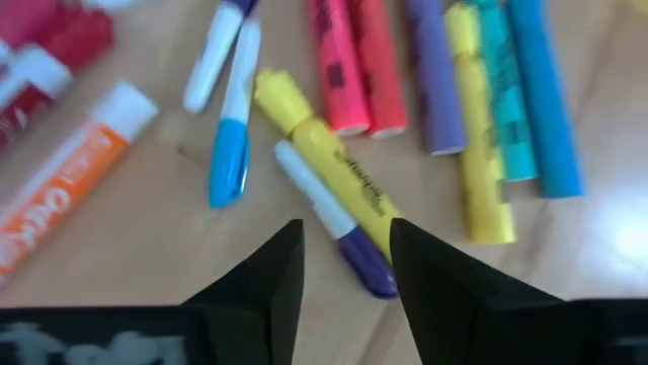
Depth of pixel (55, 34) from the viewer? Pixel (55, 34) sits about 130 mm away.
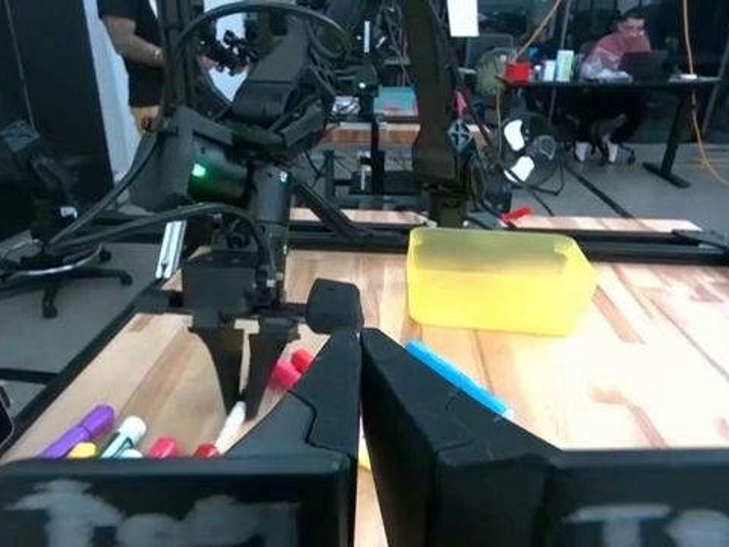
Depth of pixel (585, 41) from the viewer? Pixel (585, 41) sits about 4137 mm away.
